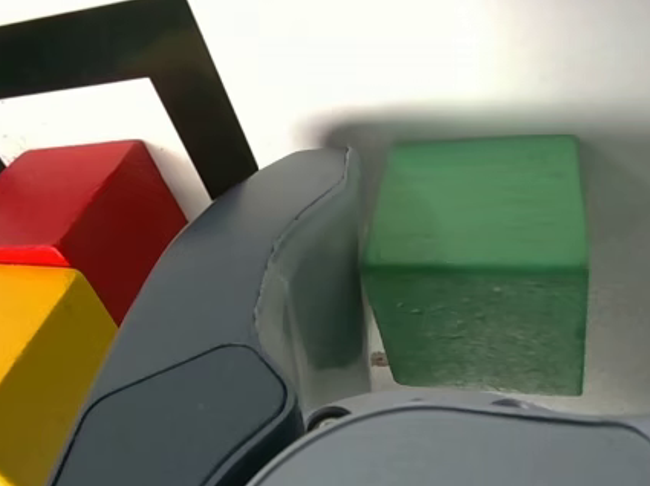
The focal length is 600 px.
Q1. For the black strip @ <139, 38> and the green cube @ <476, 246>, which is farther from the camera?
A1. the black strip

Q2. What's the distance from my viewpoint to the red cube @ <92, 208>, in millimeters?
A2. approximately 136 mm

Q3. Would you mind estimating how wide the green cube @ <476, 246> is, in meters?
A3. approximately 0.039 m

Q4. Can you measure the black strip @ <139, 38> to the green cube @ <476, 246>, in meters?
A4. approximately 0.087 m

